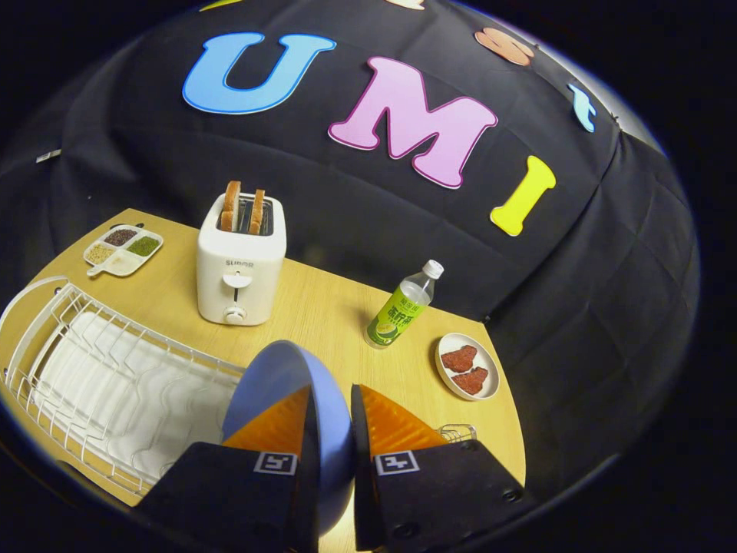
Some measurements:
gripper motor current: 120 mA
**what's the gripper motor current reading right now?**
the gripper motor current is 120 mA.

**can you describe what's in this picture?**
a gripper with orange fingers holds a blue dish over a wooden table with a white dish rack, an appliance, a drink and some food, in front of a black backdrop with colorful letters.

**how far away is the counter at (317, 315) from the camera in this shot
Answer in inches. Leave out the unit.**
19.0

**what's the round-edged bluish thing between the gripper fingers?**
it looks like a blue plate or shallow bowl.

**What depth does the camera see the toaster at (239, 265) at in inches? Leave out the unit.**
11.4

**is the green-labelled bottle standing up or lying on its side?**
it's standing upright on the table.

